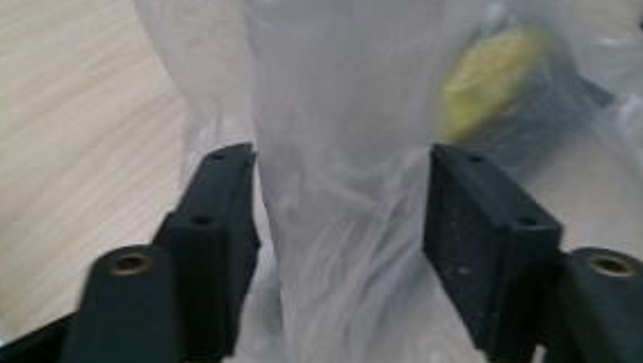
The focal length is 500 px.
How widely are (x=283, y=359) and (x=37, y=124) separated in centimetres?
20.9

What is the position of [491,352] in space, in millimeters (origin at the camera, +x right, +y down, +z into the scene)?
(29, 29, 84)

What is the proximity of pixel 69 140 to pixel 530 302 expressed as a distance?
28.2 centimetres

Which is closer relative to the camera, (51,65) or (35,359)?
(35,359)

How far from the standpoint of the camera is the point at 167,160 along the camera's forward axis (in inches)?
11.26

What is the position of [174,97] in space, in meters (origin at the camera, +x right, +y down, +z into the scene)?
(-0.094, -0.054, 0.314)

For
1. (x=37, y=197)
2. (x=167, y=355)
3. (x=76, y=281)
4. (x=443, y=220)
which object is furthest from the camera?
(x=37, y=197)

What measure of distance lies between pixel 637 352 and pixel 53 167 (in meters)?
0.294

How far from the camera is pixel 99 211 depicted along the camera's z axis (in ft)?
0.870

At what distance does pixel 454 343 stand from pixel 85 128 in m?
0.240

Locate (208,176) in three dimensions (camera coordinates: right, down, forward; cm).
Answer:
(-2.2, -0.1, 9.4)

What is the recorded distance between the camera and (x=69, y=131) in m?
0.295

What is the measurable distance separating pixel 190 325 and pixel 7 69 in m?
0.320

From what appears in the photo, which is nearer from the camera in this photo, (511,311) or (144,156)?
(511,311)

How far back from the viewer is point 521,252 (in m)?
0.078

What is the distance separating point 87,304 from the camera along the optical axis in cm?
6.3

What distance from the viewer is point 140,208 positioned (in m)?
0.267

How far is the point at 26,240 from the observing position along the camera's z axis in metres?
0.253

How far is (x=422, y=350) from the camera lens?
0.226m

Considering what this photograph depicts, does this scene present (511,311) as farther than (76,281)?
No

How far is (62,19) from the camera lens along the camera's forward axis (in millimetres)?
352

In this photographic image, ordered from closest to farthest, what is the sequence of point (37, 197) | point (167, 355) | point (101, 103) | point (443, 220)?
point (167, 355), point (443, 220), point (37, 197), point (101, 103)

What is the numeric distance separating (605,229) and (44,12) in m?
0.396
